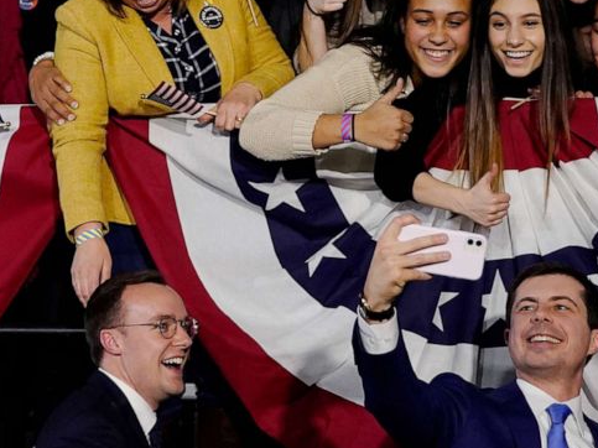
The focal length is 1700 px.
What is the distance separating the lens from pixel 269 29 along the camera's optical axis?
545 cm

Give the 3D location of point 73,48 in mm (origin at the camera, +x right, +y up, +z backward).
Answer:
(-672, 524, -5122)

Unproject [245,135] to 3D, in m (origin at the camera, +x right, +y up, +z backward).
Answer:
(-0.15, 0.26, -4.96)

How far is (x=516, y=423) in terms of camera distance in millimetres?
4198

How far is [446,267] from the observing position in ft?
12.4

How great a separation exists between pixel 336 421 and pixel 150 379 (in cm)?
87

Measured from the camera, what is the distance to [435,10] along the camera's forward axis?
5.01 metres

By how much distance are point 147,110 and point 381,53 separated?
0.73m

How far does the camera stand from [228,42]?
5310 millimetres

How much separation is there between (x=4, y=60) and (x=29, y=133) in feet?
1.42

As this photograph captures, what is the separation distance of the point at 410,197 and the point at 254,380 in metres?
0.74

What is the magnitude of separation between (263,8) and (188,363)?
130cm

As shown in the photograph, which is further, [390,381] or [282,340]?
[282,340]

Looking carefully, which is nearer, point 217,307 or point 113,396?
point 113,396

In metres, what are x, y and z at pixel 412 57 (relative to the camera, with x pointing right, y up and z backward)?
(0.34, 0.50, -5.08)

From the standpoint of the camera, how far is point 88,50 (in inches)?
202

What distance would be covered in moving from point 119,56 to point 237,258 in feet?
2.31

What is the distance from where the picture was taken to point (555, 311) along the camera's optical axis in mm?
4338

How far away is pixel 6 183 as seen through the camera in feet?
17.1

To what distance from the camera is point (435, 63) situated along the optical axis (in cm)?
502

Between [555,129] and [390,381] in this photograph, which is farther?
[555,129]
